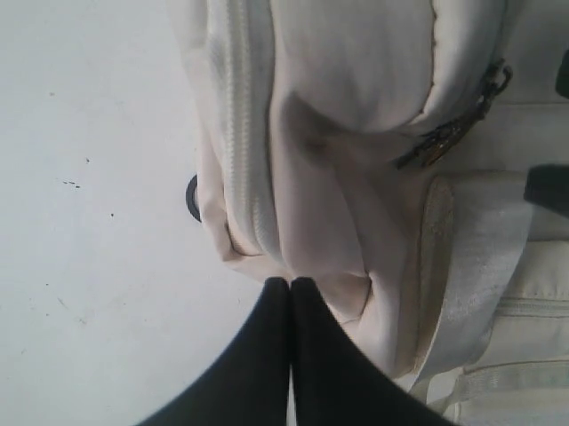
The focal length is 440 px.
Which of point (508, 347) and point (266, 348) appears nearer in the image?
point (266, 348)

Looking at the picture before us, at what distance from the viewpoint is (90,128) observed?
0.831 feet

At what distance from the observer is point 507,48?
0.217 m

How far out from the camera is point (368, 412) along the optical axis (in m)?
0.062

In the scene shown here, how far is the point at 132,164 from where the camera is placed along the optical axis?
258 millimetres

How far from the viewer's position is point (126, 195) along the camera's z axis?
0.258m

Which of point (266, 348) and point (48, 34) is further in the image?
point (48, 34)

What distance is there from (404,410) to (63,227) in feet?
0.787

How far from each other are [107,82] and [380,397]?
0.786ft

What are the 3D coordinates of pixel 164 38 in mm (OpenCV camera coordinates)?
(-69, -90, 257)

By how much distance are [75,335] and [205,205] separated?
0.116m

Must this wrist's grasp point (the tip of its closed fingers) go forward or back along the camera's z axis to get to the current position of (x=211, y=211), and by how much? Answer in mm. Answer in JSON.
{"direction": "forward", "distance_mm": 109}

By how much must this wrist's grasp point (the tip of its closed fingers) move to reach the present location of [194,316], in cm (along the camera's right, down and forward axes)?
(-5.6, 4.3, 14.7)

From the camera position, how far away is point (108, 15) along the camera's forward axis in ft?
0.824

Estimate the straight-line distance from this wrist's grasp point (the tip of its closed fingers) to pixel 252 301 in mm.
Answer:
158

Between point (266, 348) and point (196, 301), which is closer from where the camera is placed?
point (266, 348)

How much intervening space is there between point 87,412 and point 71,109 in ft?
0.583

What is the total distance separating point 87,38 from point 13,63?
1.66 inches

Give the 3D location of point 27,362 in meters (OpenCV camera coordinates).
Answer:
(-0.148, 0.098, 0.256)

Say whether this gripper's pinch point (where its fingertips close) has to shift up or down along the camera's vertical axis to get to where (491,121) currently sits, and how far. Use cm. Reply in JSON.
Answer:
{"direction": "up", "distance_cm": 6.9}

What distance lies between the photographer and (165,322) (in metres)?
0.265

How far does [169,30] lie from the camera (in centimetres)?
25.7

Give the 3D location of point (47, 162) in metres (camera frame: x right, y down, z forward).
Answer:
(-0.134, -0.017, 0.251)

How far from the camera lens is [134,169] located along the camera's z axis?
25.8 cm

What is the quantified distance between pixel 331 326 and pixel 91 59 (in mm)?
226
